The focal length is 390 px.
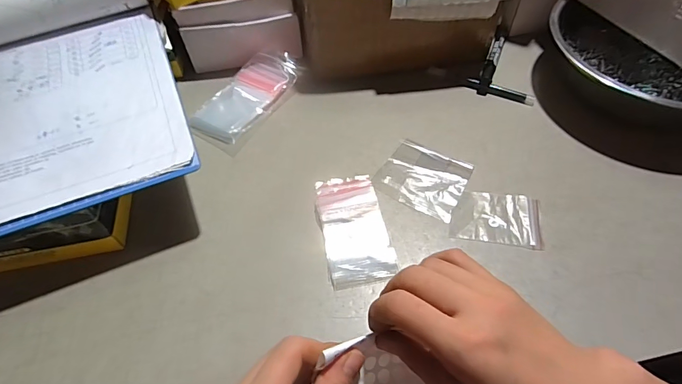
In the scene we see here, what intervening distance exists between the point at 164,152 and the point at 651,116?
20.82 inches

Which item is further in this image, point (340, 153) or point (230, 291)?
point (340, 153)

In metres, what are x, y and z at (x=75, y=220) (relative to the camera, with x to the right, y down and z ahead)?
(-0.231, 0.025, 0.340)

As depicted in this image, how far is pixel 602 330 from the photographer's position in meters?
0.329

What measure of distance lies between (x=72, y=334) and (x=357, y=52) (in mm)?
438

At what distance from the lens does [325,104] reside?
0.503 m

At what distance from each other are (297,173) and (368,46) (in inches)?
7.85

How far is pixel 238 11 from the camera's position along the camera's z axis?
1.658 feet

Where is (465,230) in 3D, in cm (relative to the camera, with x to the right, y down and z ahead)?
(12.4, 3.8, 38.9)

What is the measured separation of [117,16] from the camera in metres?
0.475

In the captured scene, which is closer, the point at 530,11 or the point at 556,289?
the point at 556,289

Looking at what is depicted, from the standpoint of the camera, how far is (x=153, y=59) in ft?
1.421

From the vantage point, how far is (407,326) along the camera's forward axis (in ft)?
0.751

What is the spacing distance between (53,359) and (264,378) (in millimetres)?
225

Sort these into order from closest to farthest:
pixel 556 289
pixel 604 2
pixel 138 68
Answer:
pixel 556 289 < pixel 138 68 < pixel 604 2

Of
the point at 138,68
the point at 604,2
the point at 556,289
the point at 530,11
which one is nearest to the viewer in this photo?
the point at 556,289

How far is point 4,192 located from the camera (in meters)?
0.337

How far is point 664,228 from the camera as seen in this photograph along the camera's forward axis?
38.8 centimetres

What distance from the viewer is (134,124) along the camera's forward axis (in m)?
0.380

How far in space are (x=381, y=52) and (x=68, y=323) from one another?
454 mm

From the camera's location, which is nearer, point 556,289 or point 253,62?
point 556,289

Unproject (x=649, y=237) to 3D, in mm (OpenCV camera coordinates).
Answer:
(302, 44, 382)

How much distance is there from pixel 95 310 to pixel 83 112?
7.60 inches
